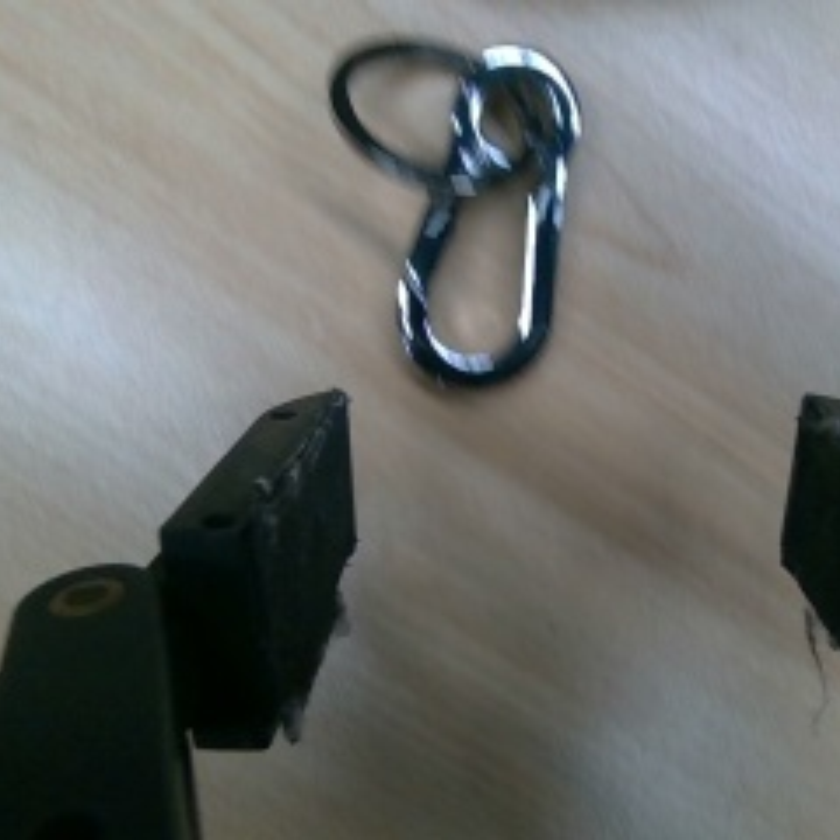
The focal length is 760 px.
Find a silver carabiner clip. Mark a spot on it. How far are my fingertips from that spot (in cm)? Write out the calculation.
Where the fingertips would meet: pixel (570, 464), depth: about 11.2 cm
Silver carabiner clip: pixel (512, 71), depth: about 11.2 cm
Ahead = object depth - fingertip depth = 11.2 - 11.2 = 0.0 cm
Right of the fingertips: about -0.8 cm
Down from the fingertips: about -5.8 cm
Distance = sqrt(ahead^2 + right^2 + down^2) = sqrt(0.0^2 + (-0.8)^2 + (-5.8)^2) = 5.9 cm
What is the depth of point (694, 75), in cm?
11.6
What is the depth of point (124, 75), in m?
0.112
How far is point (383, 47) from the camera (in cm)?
11.3
